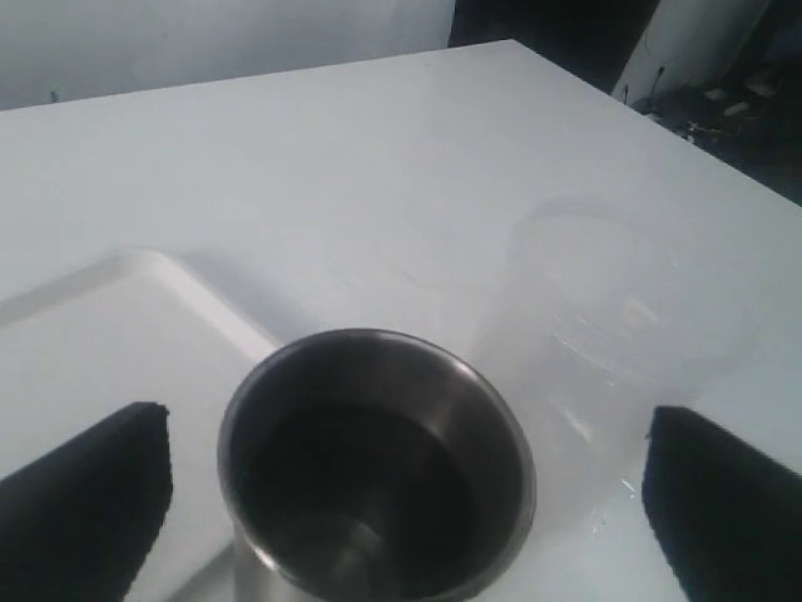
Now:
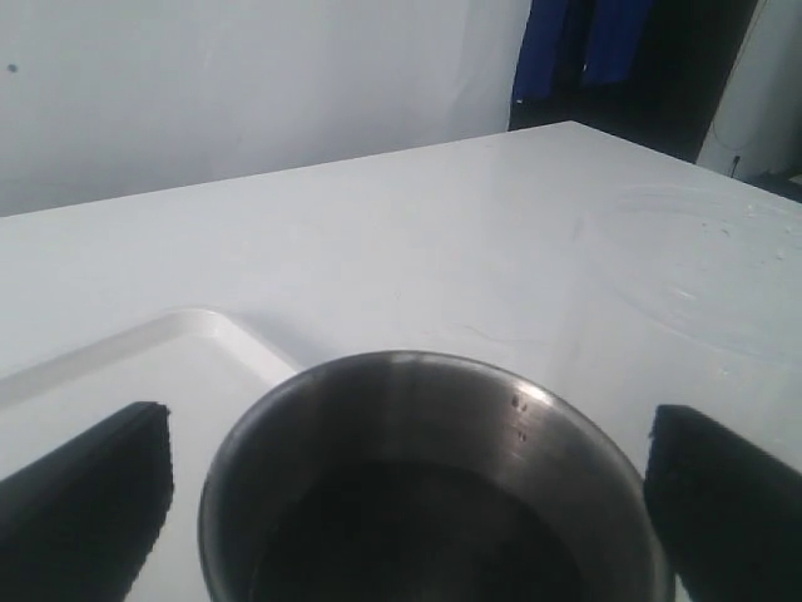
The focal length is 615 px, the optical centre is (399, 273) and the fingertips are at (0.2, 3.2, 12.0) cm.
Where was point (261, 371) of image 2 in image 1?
[208, 317]
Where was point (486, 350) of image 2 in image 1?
[420, 299]
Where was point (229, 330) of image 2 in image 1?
[176, 273]
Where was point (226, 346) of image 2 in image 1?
[172, 289]
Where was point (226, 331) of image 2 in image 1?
[172, 274]
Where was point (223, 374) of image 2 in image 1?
[172, 318]
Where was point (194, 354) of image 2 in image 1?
[142, 296]
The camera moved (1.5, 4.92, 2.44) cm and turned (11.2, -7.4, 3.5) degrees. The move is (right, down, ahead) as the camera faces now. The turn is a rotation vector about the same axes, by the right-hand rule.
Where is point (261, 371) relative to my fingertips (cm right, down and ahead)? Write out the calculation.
Same point in image 1: (208, 317)
Lens distortion: small
With the camera's turn undone = (208, 317) rotated by (-11.2, 7.4, -3.5) degrees = (294, 447)
Disparity in y = 447 - 371 = 76 px
Pixels from centre = 447 - 273 = 174 px
Depth = (focal length * move down - pixels from centre * move ahead) / disparity = (615 * 4.92 - 174 * 2.44) / 76 = (3025.8 - 424.56) / 76 = 2601.24 / 76 = 34.2 cm
Right of the camera = (x - centre x) * depth / focal length = (261 - 399) * 34.2 / 615 = -7.7 cm
Down from the camera = (y - centre y) * depth / focal length = (371 - 273) * 34.2 / 615 = 5.4 cm
Offset = (right, down, depth) - fingertips = (-7.7, 5.4, 34.2) - (0.2, 3.2, 12.0) = (-7.9, 2.2, 22.2) cm
Would closing now pinch that exact spot? no
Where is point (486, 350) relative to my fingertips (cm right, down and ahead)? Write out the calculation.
Same point in image 1: (420, 299)
Lens distortion: small
With the camera's turn undone = (420, 299) rotated by (-11.2, 7.4, -3.5) degrees = (508, 419)
Disparity in y = 419 - 350 = 69 px
Pixels from centre = 419 - 273 = 146 px
Depth = (focal length * move down - pixels from centre * move ahead) / disparity = (615 * 4.92 - 146 * 2.44) / 69 = (3025.8 - 356.24) / 69 = 2669.56 / 69 = 38.7 cm
Right of the camera = (x - centre x) * depth / focal length = (486 - 399) * 38.7 / 615 = 5.5 cm
Down from the camera = (y - centre y) * depth / focal length = (350 - 273) * 38.7 / 615 = 4.8 cm
Offset = (right, down, depth) - fingertips = (5.5, 4.8, 38.7) - (0.2, 3.2, 12.0) = (5.3, 1.6, 26.7) cm
Would closing now pinch that exact spot? no
